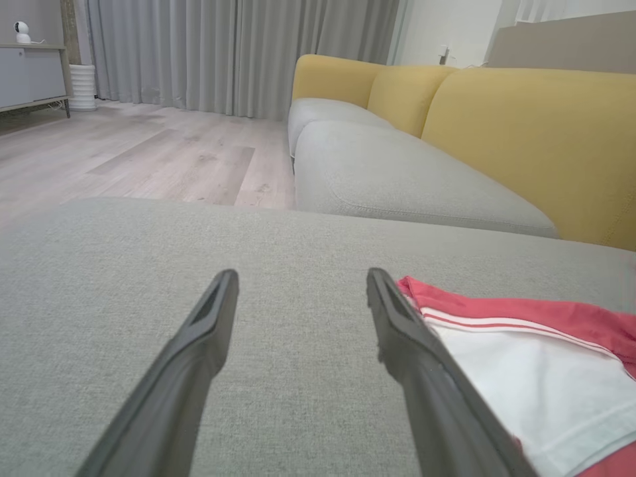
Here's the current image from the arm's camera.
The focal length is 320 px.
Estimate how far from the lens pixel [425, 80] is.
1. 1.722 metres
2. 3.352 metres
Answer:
1
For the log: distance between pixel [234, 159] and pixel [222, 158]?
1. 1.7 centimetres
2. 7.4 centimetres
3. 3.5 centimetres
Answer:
2
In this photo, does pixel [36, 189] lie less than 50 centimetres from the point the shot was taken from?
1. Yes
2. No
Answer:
2
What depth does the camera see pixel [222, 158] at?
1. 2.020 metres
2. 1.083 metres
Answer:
1
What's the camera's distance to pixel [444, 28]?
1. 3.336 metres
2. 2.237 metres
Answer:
2
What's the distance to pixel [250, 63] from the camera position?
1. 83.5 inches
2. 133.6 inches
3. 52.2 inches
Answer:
2
